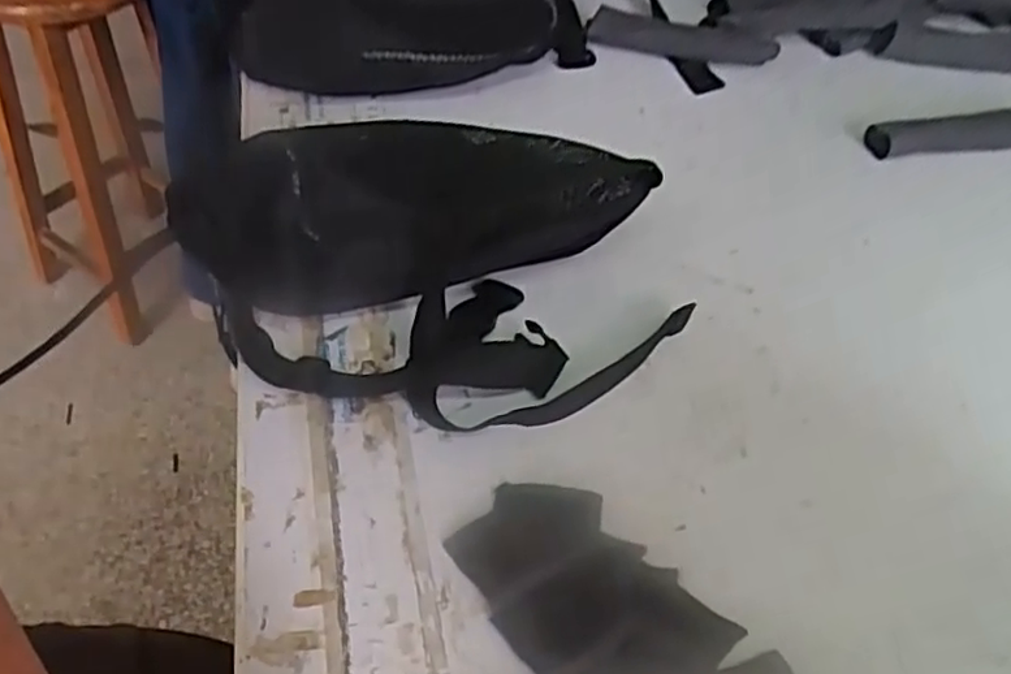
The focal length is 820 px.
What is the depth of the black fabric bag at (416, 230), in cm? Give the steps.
Opposite edges: (177, 239), (661, 171)
Actual size ≈ 30.4 cm
Size in the image = √((661 - 177)² + (239 - 171)²) = 489 px
Depth = focal length · actual size / size in the image = 820 · 30.4 / 489 = 51.0 cm
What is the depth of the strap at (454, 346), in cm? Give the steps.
Opposite edges: (224, 346), (690, 319)
Actual size ≈ 27.3 cm
Size in the image = √((690 - 224)² + (346 - 319)²) = 467 px
Depth = focal length · actual size / size in the image = 820 · 27.3 / 467 = 47.9 cm
